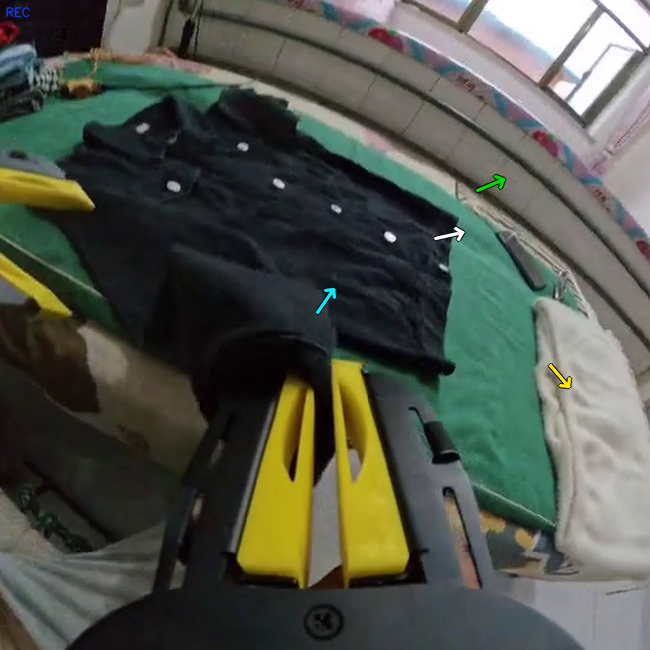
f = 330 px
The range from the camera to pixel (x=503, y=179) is one hundred sixty-four centimetres.
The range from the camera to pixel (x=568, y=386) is fifty-nine centimetres.
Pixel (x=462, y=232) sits eighty-seven centimetres from the camera.
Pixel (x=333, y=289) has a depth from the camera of forty-nine centimetres.
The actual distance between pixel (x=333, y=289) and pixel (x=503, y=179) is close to one hundred seventy-three centimetres.
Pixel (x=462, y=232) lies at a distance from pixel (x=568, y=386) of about fifty centimetres.
